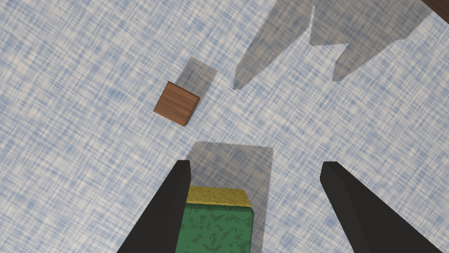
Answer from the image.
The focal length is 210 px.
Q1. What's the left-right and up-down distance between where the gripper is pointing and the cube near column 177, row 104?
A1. 1.8 inches left, 0.8 inches up.

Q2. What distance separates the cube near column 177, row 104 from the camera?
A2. Approximately 5.1 inches.

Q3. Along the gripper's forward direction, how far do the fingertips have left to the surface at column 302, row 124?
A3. Approximately 2.4 inches.

